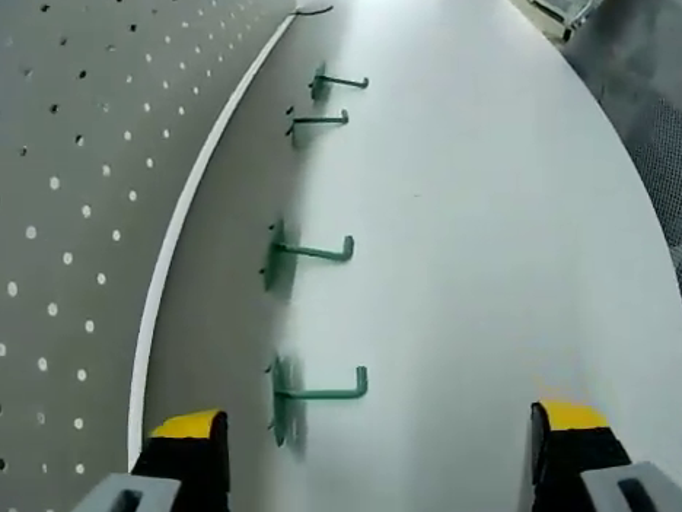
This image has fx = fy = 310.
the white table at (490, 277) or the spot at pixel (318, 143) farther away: the spot at pixel (318, 143)
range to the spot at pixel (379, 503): 10.7 centimetres
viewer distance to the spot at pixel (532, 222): 15.5 centimetres
